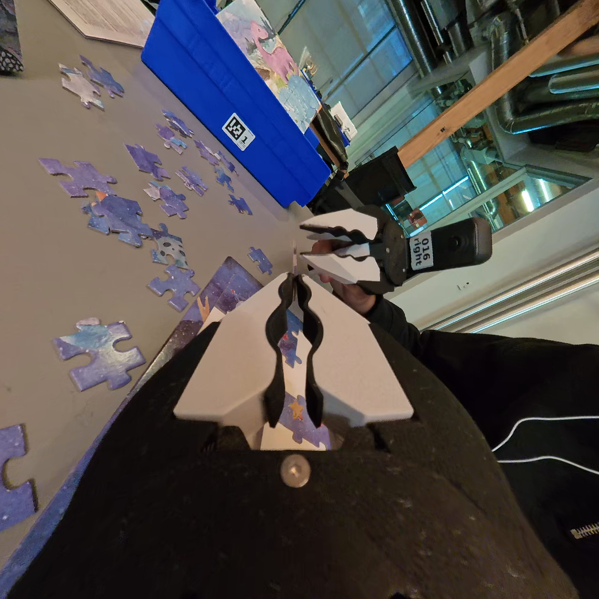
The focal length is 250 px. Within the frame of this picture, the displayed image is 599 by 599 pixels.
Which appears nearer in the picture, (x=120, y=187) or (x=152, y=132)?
(x=120, y=187)

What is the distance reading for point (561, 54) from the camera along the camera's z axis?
2.035 metres

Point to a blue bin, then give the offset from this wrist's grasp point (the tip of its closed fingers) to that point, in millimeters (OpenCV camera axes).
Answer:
(226,97), offset (-99, -261, 190)

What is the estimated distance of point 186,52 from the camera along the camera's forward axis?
31.1cm

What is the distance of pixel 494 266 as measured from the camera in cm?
273.2

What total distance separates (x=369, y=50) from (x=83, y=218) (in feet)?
22.726

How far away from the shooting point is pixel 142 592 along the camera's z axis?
3.7cm

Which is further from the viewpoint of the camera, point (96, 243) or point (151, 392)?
point (96, 243)

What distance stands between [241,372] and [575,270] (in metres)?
3.564

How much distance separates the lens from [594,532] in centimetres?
22.0

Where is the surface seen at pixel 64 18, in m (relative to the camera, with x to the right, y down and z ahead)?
(-0.223, -0.266, 0.238)

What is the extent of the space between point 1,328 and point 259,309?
0.105 meters

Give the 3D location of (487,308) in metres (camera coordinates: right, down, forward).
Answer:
(2.069, 0.101, 2.770)

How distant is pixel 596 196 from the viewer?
2270 millimetres

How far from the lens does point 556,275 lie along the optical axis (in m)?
2.442

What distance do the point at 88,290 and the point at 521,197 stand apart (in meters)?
4.794

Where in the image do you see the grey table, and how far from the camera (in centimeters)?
(48, 275), 12.4 centimeters

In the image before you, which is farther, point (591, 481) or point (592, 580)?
point (591, 481)

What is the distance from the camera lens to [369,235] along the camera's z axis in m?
0.252
